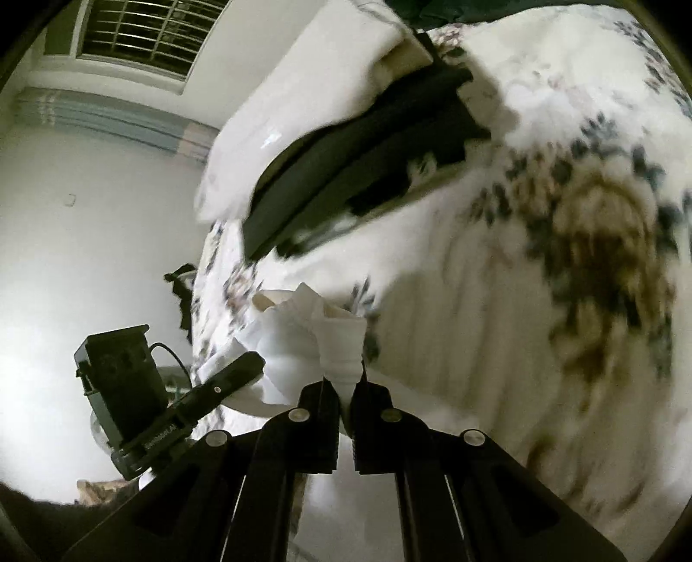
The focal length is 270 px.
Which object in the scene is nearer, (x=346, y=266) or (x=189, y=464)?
(x=189, y=464)

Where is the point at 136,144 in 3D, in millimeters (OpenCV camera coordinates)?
(-1441, -1070, 1228)

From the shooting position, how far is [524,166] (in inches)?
4.51

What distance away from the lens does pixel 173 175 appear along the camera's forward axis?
151.6 centimetres

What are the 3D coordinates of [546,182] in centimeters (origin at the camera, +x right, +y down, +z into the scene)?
(11.5, -6.3, 10.3)

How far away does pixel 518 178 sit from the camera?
11.9 centimetres

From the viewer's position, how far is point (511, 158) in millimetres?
122

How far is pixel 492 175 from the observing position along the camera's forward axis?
133mm

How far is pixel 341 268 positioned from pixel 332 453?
0.176 m

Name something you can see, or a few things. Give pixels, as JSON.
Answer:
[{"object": "white wall", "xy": [100, 207]}]

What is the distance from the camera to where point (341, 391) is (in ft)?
0.319

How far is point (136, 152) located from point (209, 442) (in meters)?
2.105

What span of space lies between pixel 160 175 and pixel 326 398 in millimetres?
2106

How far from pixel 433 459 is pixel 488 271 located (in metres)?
0.111

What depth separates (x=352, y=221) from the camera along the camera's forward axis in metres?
0.220

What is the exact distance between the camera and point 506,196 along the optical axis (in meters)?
0.125
